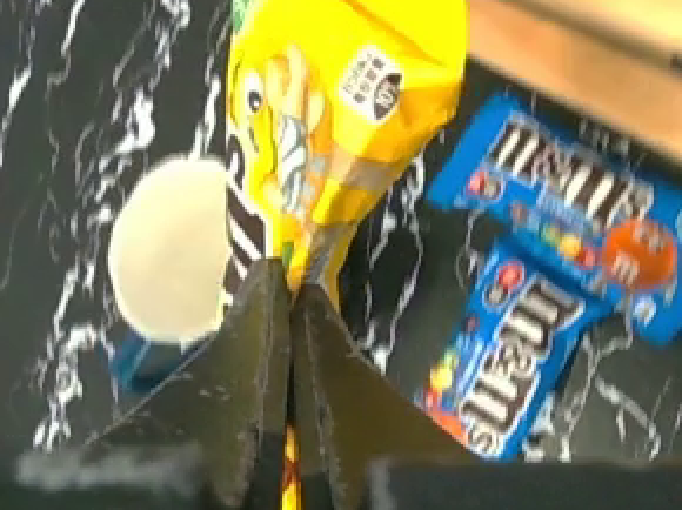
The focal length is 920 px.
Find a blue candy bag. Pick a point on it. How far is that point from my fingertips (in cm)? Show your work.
Where the fingertips would meet: at (289, 301), depth ≈ 14.9 cm
Blue candy bag: at (624, 236), depth ≈ 40.4 cm
Forward = object depth − fingertip depth = 40.4 − 14.9 = 25.5 cm
Right of the fingertips ≈ 14.4 cm
Down from the fingertips ≈ 0.5 cm
Total distance = √(forward² + right² + down²) = √(25.5² + 14.4² + 0.5²) = 29.3 cm
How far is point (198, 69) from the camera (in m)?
0.579
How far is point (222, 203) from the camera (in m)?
0.412
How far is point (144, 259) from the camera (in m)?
0.425
